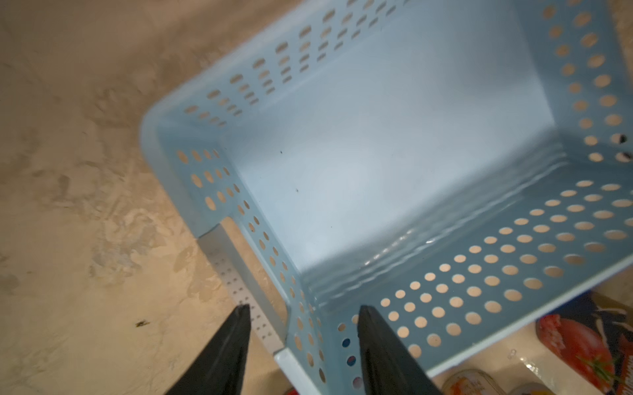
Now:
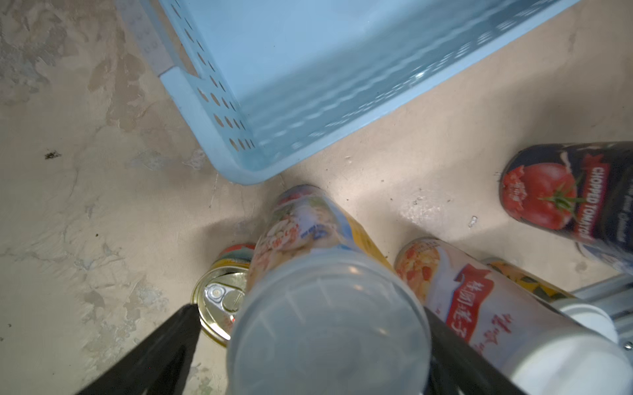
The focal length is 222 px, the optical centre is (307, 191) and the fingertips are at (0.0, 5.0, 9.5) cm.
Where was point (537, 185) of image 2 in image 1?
[574, 344]
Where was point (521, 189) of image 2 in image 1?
[559, 339]
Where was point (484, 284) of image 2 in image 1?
out of view
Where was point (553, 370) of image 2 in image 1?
out of view
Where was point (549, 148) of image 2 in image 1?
[584, 306]
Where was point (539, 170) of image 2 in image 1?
[576, 329]
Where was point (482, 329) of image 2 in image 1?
out of view
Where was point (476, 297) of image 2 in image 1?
out of view
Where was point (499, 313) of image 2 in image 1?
out of view
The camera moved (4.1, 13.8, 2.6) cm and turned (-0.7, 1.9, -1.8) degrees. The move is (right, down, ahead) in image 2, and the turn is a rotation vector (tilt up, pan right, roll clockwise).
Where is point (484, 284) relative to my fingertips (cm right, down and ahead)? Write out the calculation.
In image 1: out of view, so can't triangulate
Estimated depth ≈ 14.2 cm
Right of the camera ≈ 11.4 cm
Down from the camera ≈ 5.6 cm
Offset = (right, down, depth) - fingertips = (11.4, 5.6, 14.2) - (0.0, 5.0, 9.5) = (11.4, 0.6, 4.7) cm
Between the fingers? no
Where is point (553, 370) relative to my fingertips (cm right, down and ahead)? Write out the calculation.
In image 1: out of view, so can't triangulate
Estimated depth ≈ 10.1 cm
Right of the camera ≈ 11.3 cm
Down from the camera ≈ 7.7 cm
Offset = (right, down, depth) - fingertips = (11.3, 7.7, 10.1) - (0.0, 5.0, 9.5) = (11.3, 2.7, 0.6) cm
Between the fingers? no
